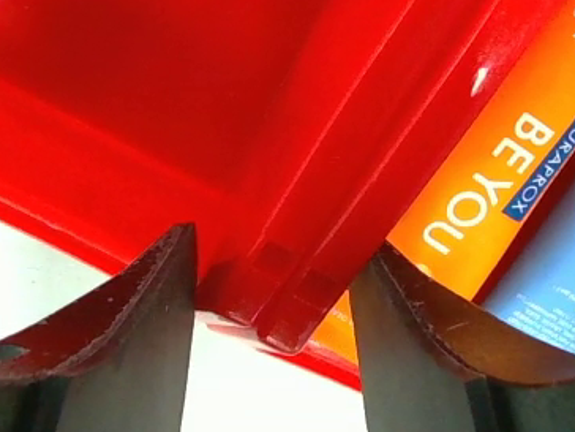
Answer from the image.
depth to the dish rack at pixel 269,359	Dish rack not found.
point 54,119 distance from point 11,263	5.9 centimeters.
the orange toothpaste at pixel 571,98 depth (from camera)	15.6 centimeters.
